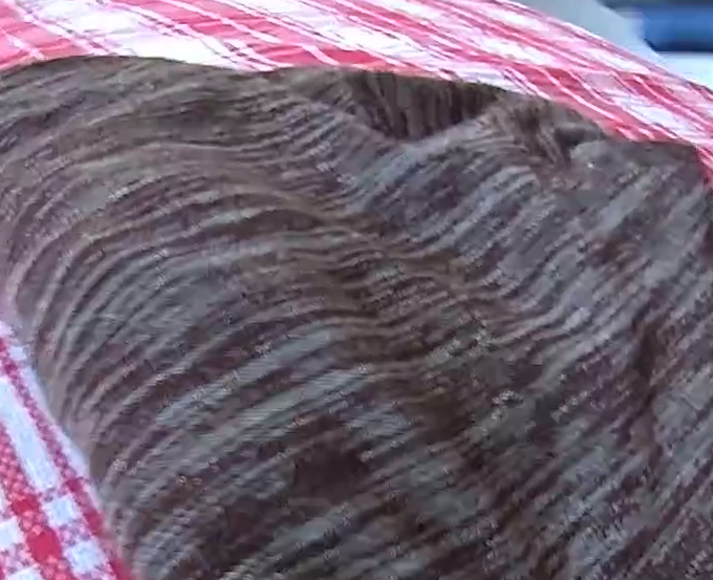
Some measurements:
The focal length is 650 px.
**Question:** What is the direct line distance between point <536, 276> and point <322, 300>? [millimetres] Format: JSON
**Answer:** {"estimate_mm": 56}

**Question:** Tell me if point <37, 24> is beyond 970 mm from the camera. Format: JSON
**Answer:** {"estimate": false}

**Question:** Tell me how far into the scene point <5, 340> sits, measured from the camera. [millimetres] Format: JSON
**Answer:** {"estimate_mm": 163}

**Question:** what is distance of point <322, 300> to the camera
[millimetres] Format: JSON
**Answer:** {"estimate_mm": 112}

